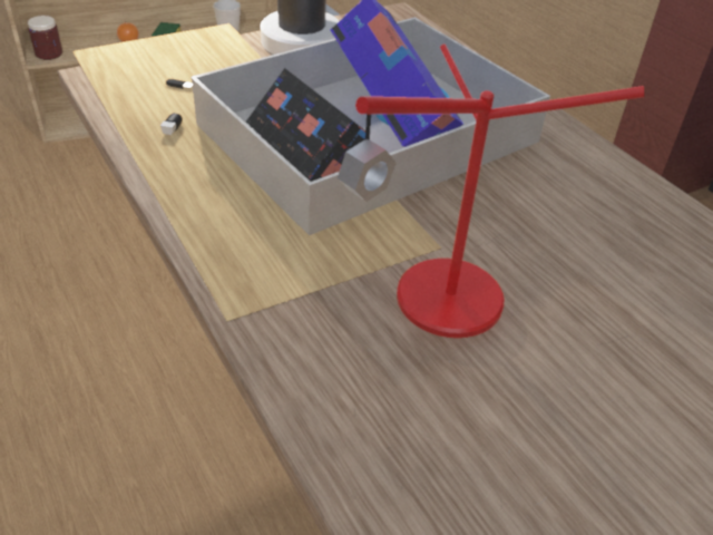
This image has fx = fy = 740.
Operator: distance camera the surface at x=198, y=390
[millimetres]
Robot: 1722
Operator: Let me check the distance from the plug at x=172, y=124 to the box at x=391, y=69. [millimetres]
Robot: 317
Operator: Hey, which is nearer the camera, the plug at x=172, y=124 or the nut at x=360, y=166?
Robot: nut
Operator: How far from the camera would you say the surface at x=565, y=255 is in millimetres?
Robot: 891
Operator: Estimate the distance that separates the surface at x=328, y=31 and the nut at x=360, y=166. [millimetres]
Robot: 766
